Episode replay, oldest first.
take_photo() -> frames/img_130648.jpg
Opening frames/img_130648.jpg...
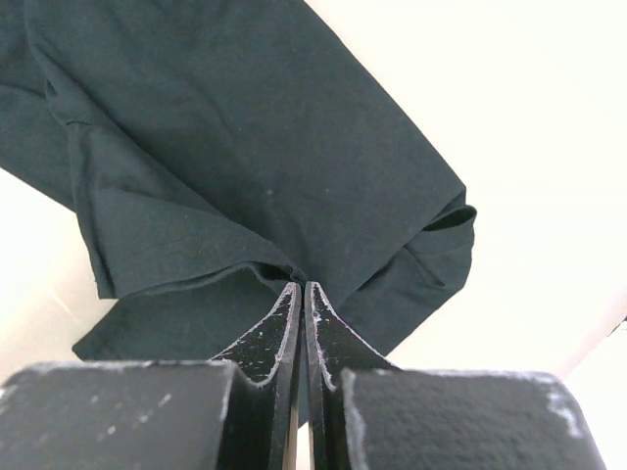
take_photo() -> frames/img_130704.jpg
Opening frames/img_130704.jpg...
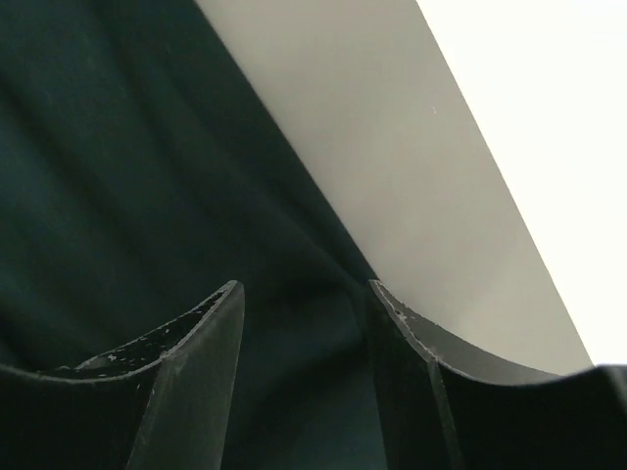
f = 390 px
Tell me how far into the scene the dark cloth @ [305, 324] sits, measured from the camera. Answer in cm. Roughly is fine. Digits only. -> 18
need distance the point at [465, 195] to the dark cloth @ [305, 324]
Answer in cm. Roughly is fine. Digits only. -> 12
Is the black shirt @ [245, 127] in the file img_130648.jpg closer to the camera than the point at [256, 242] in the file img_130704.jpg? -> No
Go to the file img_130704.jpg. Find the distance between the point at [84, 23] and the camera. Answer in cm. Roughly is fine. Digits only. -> 13
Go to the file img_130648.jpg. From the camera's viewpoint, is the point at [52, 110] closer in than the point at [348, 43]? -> Yes
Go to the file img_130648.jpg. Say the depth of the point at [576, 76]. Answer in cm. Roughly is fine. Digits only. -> 40
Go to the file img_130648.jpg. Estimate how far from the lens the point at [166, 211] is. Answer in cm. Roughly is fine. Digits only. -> 27
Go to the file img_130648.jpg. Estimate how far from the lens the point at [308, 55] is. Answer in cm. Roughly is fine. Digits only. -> 35
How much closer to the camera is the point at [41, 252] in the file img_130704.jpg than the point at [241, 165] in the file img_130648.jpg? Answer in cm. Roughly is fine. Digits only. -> 21
